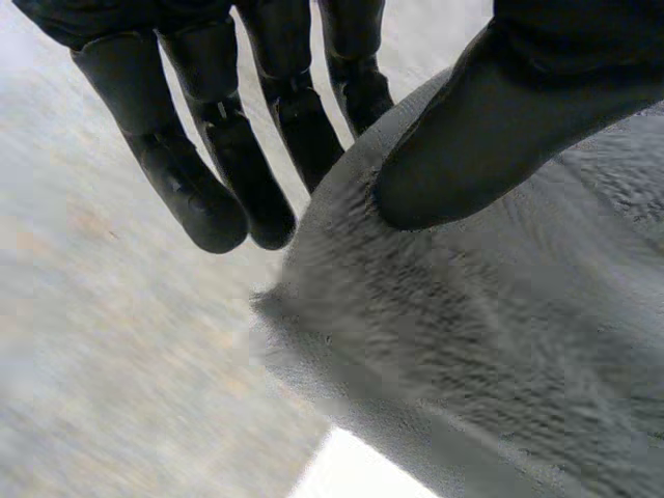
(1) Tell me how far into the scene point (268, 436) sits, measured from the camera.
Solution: around 0.527 m
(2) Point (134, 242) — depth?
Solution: around 0.492 m
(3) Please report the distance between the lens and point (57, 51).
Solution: around 0.478 m
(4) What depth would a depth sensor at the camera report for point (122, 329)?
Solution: around 0.483 m
